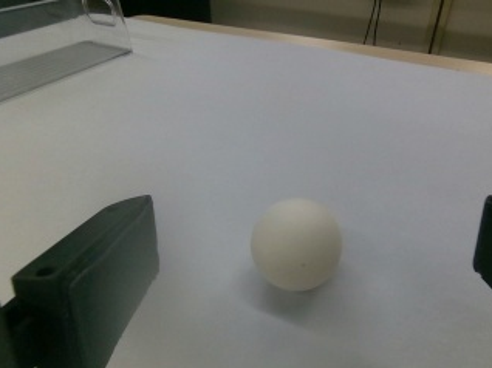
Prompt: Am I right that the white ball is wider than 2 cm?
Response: yes

